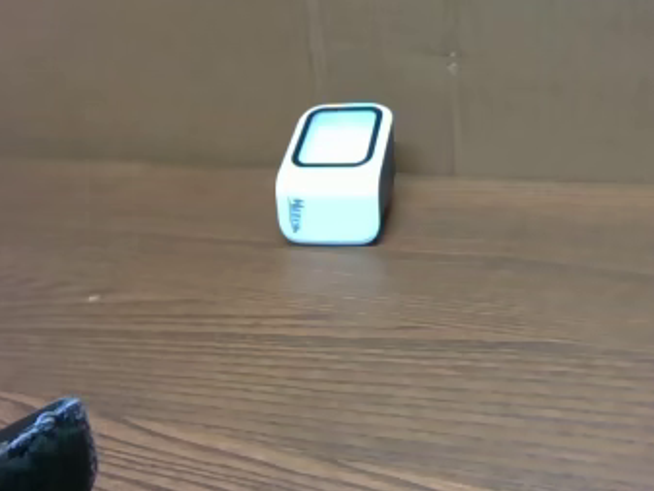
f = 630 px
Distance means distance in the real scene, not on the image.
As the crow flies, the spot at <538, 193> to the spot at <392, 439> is 33 cm.
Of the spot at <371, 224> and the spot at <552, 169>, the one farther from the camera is the spot at <552, 169>.
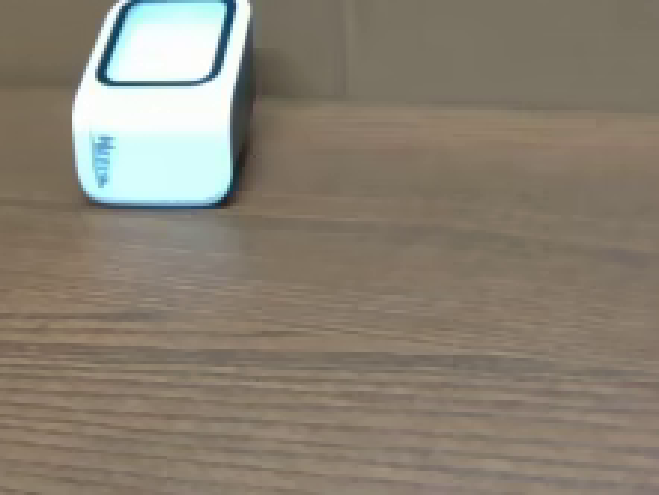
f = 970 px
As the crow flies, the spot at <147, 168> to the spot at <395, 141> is 16 cm.
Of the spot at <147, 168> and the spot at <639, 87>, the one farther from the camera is the spot at <639, 87>.
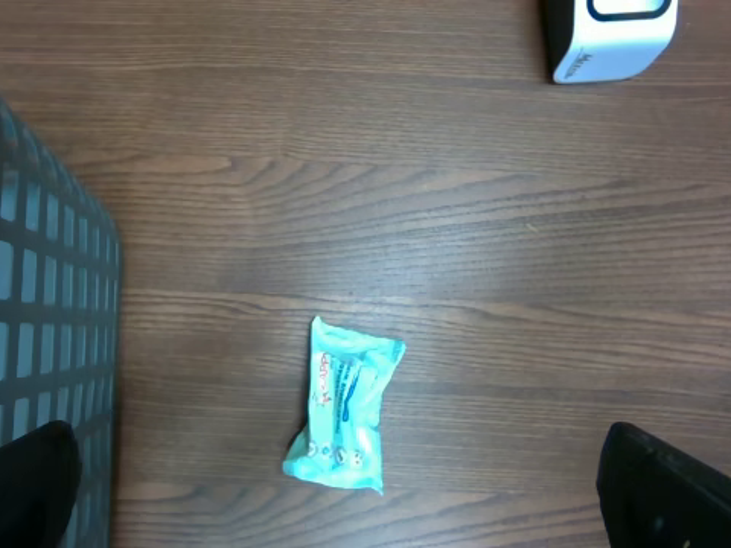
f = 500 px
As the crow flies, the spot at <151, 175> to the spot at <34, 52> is 16 cm.
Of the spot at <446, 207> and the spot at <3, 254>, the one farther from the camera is the spot at <446, 207>.
